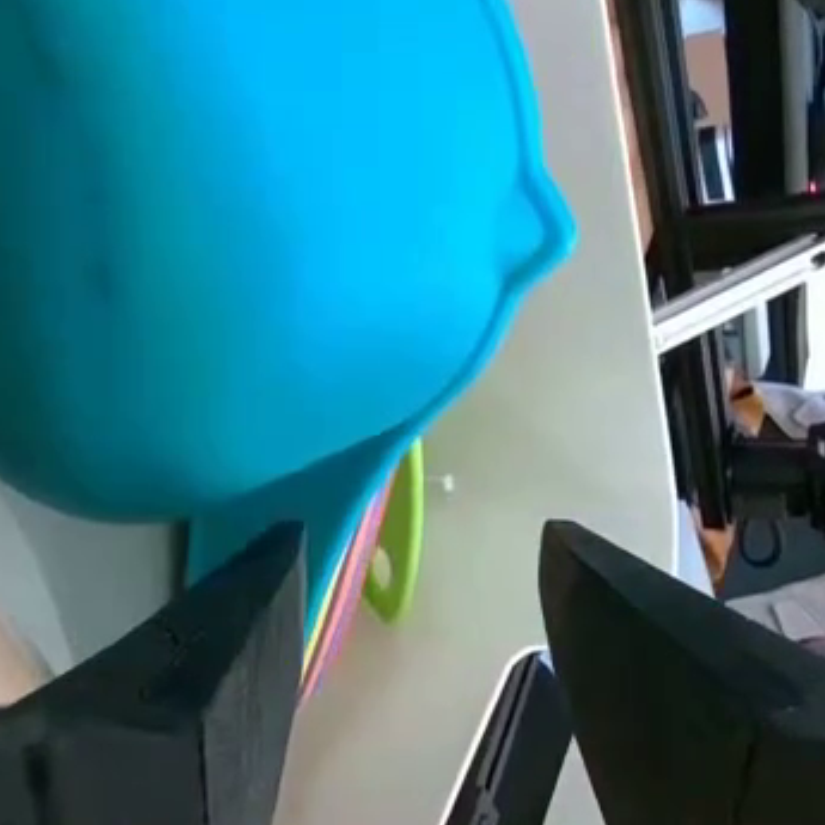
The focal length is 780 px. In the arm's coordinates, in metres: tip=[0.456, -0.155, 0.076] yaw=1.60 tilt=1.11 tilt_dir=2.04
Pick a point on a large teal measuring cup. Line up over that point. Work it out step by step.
Large teal measuring cup: pixel (175, 240)
Where the gripper would land: (67, 526)
Error right in the image ≈ -0.044 m (measured parallel to the ground, though from here the point appears right of the landing spot)
Error up in the image ≈ 0.035 m
Image right, in the arm's axes = (cos(yaw), sin(yaw)) = (cos(1.60), sin(1.60)) = (-0.029, 1.000)
Image up, in the arm's axes = (-sin(yaw), cos(yaw)) = (-1.000, -0.029)
Move = error right * image right + error up * image up = -0.044 * (-0.029, 1.000) + 0.035 * (-1.000, -0.029) = (-0.034, -0.045) m
Goal = tip + move = (0.456, -0.155) + (-0.034, -0.045) = (0.422, -0.200) m
Distance to move = sqrt((-0.034)^2 + (-0.045)^2) = 0.056 m
Lined up to begin with (within 0.02 m)? 0.056 >= 0.02, so no
